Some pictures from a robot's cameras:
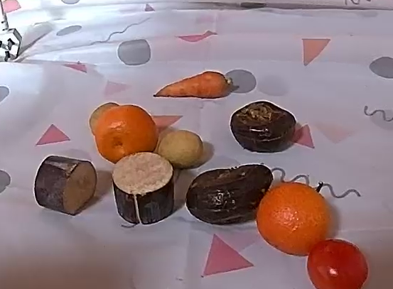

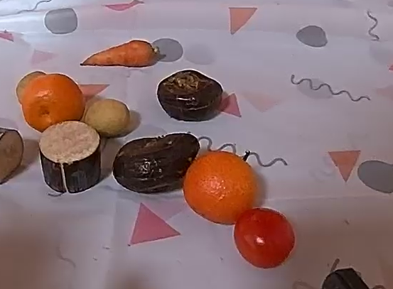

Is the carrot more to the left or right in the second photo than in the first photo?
left
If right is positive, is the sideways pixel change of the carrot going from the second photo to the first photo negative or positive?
positive
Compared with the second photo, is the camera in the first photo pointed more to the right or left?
left
